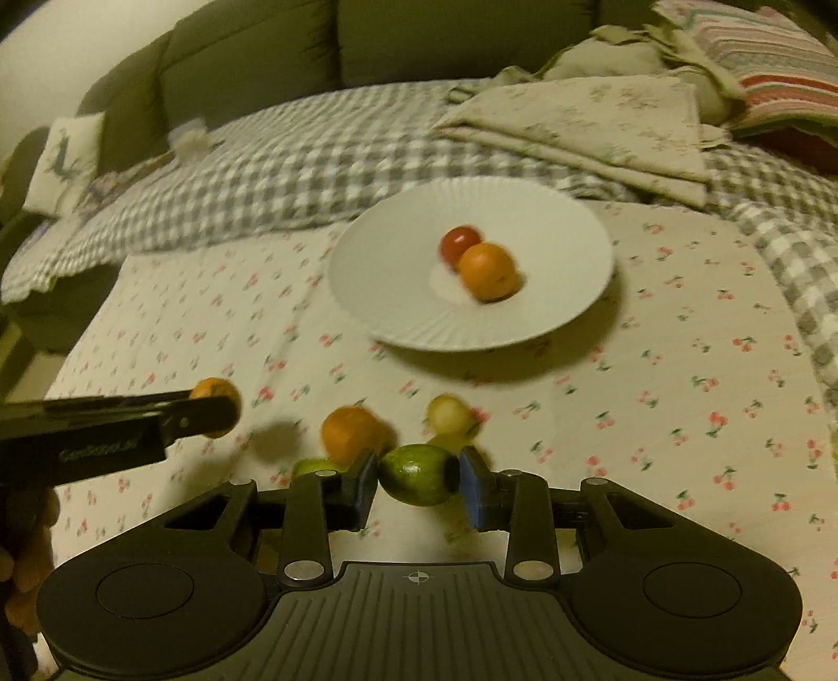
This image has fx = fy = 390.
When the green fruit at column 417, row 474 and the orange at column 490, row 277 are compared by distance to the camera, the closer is the green fruit.
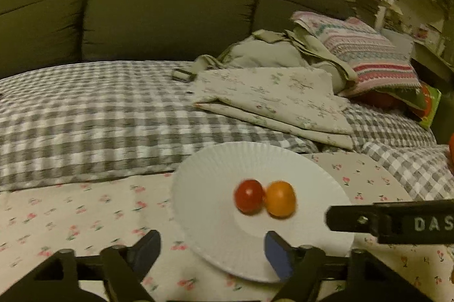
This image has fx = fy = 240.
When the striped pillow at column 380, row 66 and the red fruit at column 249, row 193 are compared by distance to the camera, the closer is the red fruit.
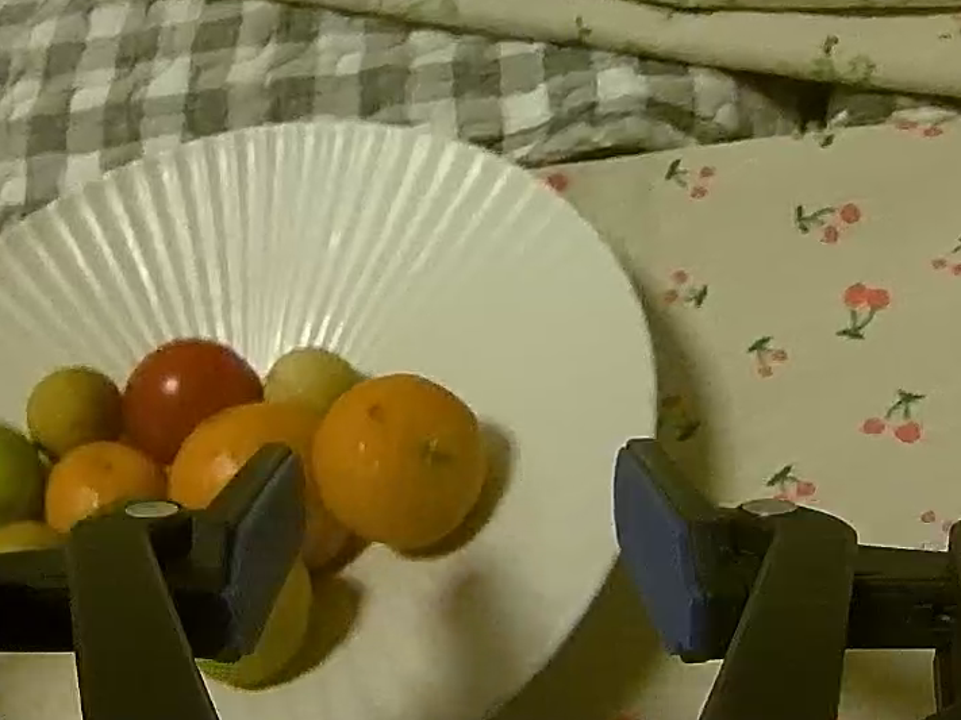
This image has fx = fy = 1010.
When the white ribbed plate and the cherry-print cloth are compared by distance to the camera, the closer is the cherry-print cloth.
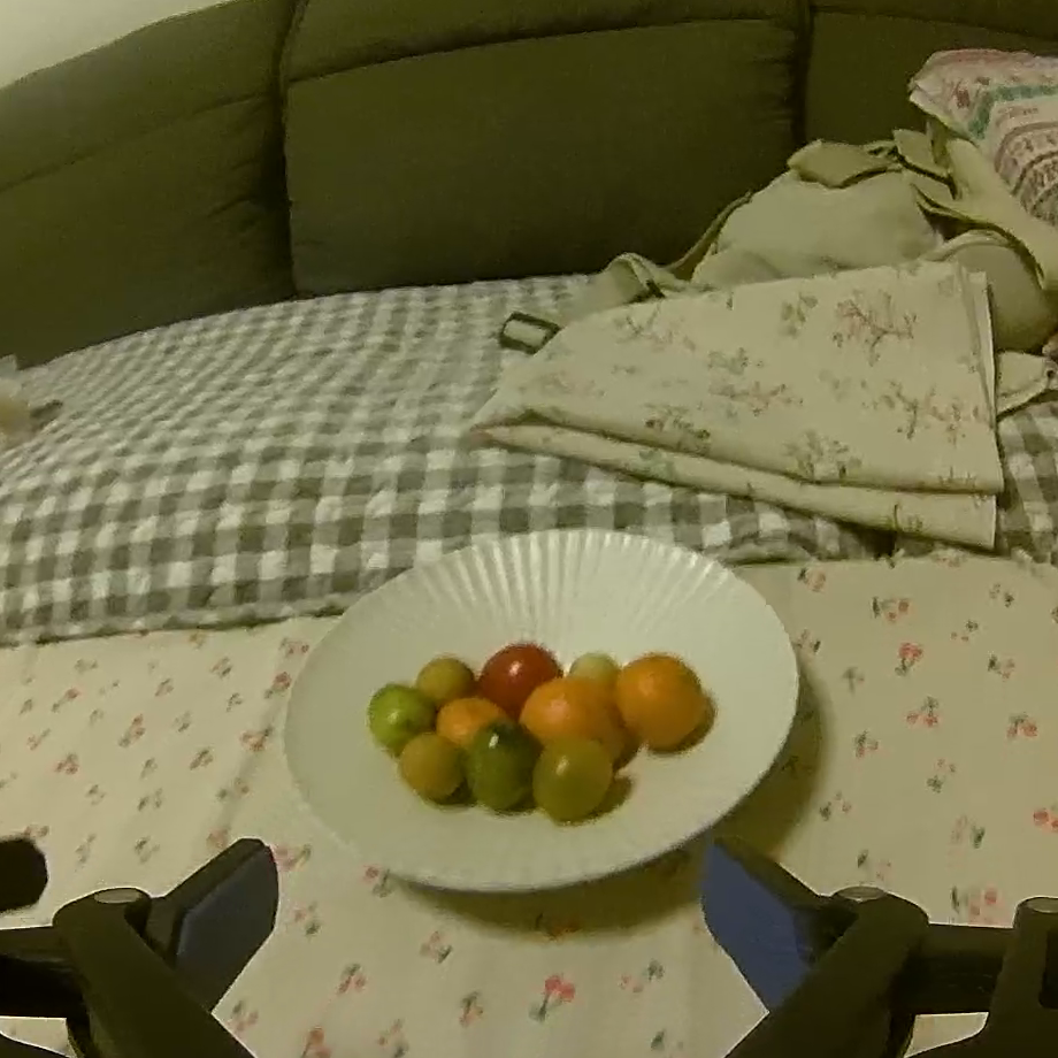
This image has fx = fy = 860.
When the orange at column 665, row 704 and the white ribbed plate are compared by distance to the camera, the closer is the orange.
